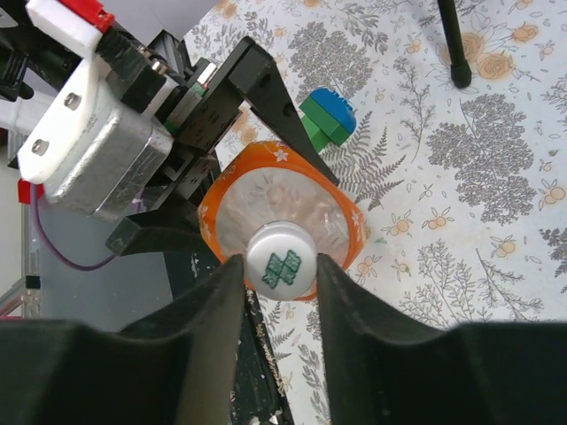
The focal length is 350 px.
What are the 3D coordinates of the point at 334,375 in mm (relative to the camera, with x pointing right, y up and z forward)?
(14, -44, 96)

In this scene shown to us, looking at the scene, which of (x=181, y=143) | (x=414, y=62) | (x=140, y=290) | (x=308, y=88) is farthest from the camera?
(x=140, y=290)

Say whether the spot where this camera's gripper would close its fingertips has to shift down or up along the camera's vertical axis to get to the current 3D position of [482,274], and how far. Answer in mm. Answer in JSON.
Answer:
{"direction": "down", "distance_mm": 34}

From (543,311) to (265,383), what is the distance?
0.294 metres

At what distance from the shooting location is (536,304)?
287mm

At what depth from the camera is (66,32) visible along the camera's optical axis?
0.332 feet

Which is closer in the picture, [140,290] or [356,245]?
[356,245]

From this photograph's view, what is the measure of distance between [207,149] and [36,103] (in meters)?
0.300

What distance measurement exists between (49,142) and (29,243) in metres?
0.869

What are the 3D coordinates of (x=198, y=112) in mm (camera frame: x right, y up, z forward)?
(-41, 50, 167)

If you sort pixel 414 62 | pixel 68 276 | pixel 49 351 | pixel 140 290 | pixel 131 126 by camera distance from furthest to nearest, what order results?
pixel 68 276
pixel 140 290
pixel 414 62
pixel 131 126
pixel 49 351

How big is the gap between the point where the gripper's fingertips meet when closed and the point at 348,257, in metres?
0.058

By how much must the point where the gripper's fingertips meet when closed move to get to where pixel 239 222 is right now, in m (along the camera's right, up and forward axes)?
(-0.022, 0.016, 0.035)

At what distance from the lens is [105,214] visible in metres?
0.124

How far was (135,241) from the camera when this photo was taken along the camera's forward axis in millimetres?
177

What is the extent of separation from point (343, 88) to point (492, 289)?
0.283 m

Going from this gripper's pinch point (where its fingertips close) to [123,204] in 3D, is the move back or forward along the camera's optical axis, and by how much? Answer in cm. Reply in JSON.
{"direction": "back", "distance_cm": 2.4}

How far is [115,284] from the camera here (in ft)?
1.968

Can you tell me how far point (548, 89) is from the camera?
316 mm

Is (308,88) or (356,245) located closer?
(356,245)

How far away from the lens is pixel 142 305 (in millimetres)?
549

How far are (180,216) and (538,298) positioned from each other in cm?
29.4

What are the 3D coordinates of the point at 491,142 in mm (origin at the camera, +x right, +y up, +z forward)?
(200, 71, 332)

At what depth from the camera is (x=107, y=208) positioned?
0.123 metres

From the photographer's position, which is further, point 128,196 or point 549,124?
point 549,124

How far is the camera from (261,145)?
199mm

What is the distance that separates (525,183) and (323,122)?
0.688ft
